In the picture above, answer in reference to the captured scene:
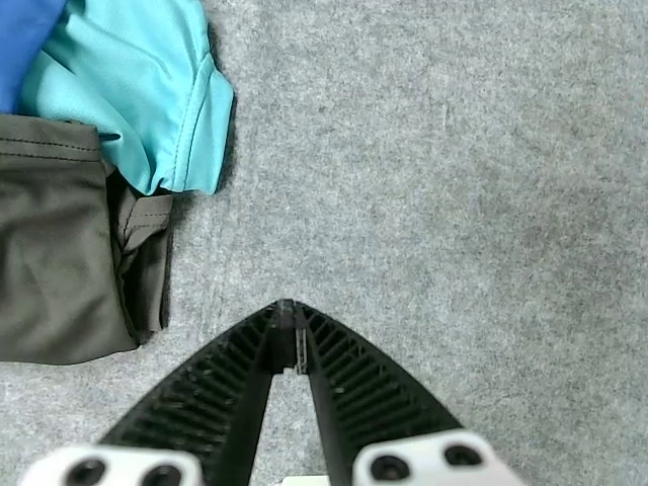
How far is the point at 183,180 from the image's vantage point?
261mm

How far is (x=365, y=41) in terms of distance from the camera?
283 mm

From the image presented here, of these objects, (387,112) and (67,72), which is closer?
(67,72)

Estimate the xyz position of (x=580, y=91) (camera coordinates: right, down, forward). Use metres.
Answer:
(0.160, -0.088, 0.276)

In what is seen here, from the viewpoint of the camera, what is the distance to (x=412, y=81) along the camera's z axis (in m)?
0.281

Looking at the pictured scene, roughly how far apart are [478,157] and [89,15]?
23.9cm

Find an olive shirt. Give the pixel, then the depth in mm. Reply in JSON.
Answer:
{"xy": [61, 253], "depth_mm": 242}

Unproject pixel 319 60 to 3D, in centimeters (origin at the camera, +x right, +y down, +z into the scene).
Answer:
(0.4, -10.9, 28.3)

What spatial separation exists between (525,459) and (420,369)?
80mm

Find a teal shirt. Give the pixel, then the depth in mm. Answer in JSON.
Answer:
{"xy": [132, 80], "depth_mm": 266}

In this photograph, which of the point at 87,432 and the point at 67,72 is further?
the point at 87,432

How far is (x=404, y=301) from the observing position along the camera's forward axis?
27.8 centimetres

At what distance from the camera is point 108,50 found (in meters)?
0.263

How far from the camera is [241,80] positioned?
283mm

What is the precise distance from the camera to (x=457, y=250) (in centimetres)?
27.7

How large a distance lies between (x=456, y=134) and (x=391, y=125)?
3.9 centimetres

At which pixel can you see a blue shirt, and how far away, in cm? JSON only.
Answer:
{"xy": [20, 39], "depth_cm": 23.2}

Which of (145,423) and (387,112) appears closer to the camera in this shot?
(145,423)

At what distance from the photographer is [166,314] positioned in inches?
11.18

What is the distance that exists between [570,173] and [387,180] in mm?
108
